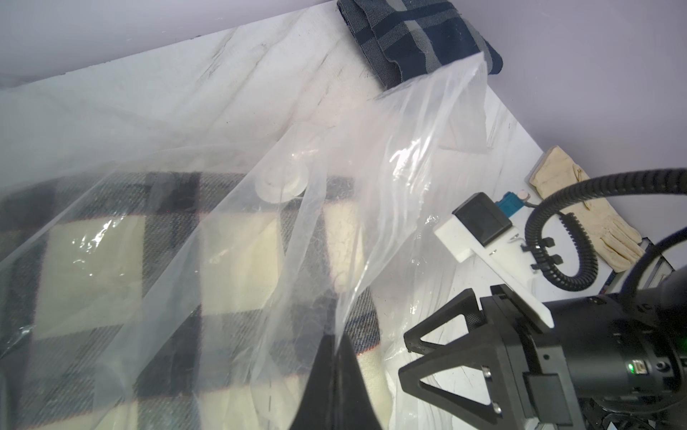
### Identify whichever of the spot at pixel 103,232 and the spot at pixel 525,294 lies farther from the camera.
the spot at pixel 103,232

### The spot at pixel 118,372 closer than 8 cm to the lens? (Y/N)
N

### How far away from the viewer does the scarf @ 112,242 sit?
20.0 cm

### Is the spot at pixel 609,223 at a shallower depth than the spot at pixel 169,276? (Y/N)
N

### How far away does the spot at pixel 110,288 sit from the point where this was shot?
19.2 cm

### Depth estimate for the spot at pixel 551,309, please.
16.3 cm

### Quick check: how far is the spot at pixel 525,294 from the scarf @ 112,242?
31.1 cm

